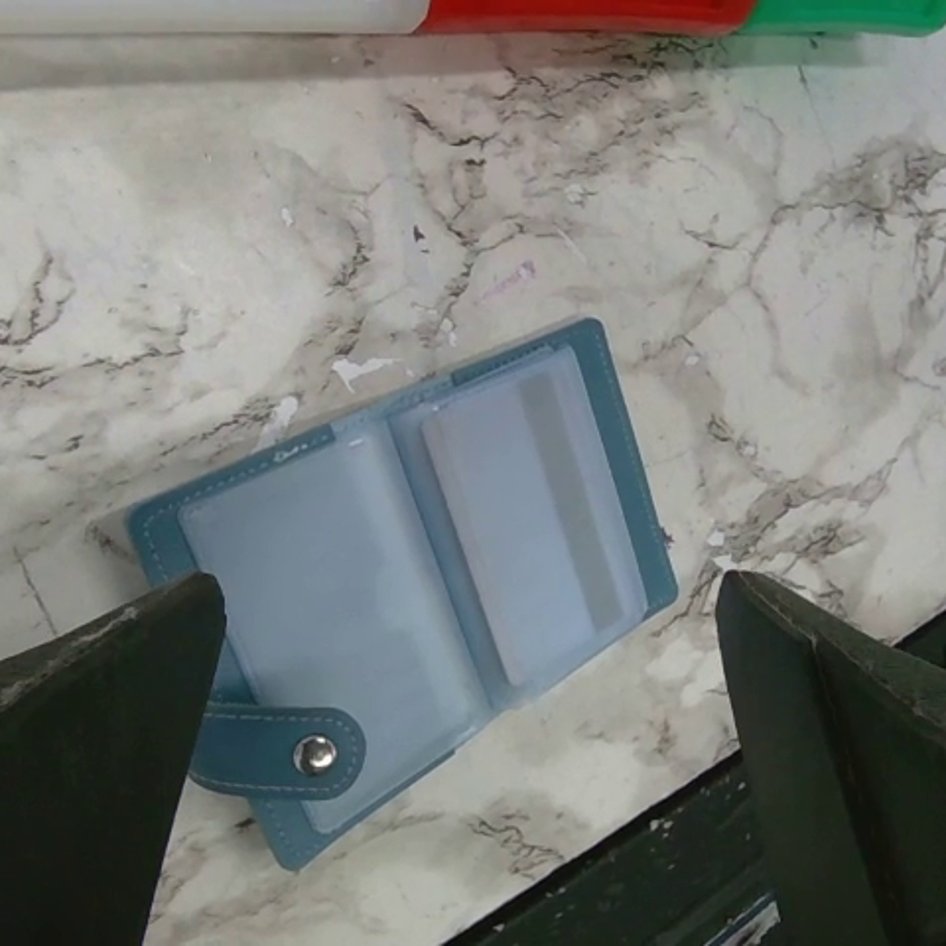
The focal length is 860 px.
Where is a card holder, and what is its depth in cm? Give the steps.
Pixel: (428, 542)
Opposite edges: (341, 420), (473, 732)
Size in pixels = sqrt((473 - 341)^2 + (732 - 420)^2) = 339 px
Actual size ≈ 9.9 cm
Distance = focal length * actual size / size in pixels = 860 * 9.9 / 339 = 25.1 cm
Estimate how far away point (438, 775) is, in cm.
25.8
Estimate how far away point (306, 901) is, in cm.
23.7
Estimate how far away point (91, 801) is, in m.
0.101
